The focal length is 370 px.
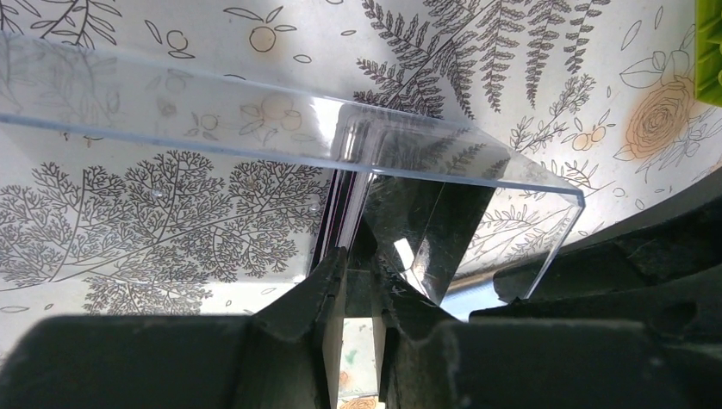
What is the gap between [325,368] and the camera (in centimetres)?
7.2

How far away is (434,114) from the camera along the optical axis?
6.10 inches

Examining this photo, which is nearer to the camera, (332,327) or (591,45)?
(332,327)

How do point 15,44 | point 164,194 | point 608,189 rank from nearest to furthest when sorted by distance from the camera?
point 15,44 → point 164,194 → point 608,189

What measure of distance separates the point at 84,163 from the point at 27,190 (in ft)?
0.071

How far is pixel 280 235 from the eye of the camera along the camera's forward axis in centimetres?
16.4

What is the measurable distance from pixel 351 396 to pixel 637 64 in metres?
0.249

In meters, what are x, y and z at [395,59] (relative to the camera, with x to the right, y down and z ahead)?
(0.013, -0.054, 0.139)

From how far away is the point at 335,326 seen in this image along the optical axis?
9.6 centimetres

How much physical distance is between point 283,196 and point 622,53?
163 mm

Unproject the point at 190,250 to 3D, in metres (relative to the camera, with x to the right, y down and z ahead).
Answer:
(-0.072, 0.019, 0.156)

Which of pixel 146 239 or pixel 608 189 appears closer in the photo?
pixel 146 239

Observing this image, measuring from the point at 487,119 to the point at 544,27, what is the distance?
4.1 cm

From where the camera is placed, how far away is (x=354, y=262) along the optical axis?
6.17 inches

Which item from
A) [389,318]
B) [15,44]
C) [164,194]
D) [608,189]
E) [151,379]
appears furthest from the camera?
[608,189]

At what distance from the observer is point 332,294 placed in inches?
3.77

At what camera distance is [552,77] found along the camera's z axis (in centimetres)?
16.1

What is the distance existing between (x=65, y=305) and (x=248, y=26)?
0.137m

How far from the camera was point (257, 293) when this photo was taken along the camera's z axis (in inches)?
7.01

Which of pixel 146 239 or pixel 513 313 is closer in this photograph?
pixel 513 313

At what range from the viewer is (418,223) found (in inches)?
6.41

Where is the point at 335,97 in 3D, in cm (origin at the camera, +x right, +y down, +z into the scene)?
(-1.0, -4.0, 14.0)

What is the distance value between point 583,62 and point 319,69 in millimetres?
117
